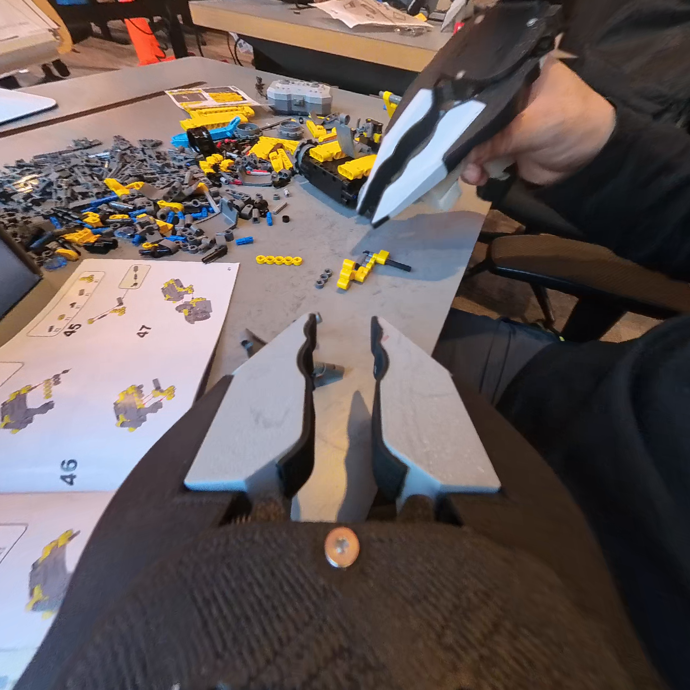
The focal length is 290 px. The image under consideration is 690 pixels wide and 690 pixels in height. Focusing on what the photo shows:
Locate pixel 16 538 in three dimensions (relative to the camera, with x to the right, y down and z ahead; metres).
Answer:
(-0.133, 0.078, 0.117)

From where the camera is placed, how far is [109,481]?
0.14 m

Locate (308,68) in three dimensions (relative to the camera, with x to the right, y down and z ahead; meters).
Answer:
(-0.079, -0.606, 0.635)

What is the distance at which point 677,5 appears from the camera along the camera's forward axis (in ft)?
2.15

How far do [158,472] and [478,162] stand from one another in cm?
27.6

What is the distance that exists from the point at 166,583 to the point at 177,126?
1.870ft

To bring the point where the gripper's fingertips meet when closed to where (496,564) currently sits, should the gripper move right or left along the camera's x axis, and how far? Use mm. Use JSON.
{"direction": "right", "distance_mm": 25}

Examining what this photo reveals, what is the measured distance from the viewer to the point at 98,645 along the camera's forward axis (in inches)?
1.57

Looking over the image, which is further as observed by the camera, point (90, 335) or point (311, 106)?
point (311, 106)

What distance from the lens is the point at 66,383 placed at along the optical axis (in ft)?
0.54

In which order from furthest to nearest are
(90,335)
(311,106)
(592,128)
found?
1. (311,106)
2. (592,128)
3. (90,335)

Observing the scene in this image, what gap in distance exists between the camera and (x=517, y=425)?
228 millimetres

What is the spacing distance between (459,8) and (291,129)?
0.55 metres

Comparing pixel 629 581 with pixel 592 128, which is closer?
pixel 629 581

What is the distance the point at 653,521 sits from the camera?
13.2cm

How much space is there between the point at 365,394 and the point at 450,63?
0.25 meters

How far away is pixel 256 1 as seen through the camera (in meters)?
0.70

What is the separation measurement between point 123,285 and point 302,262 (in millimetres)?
143

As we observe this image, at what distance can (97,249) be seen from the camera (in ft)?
0.81

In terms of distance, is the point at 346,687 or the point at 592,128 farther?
the point at 592,128

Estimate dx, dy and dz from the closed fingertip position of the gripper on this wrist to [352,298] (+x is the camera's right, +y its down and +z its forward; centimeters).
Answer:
(0.7, -2.4, 8.8)

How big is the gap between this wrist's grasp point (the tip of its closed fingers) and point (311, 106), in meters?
0.50

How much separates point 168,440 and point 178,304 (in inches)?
6.99

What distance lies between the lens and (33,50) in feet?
1.21

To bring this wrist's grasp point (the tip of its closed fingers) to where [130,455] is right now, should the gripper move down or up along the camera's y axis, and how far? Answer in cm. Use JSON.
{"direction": "down", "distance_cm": 7.1}

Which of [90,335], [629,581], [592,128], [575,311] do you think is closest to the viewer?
[629,581]

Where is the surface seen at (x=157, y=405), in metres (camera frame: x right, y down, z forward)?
(-0.103, 0.033, 0.159)
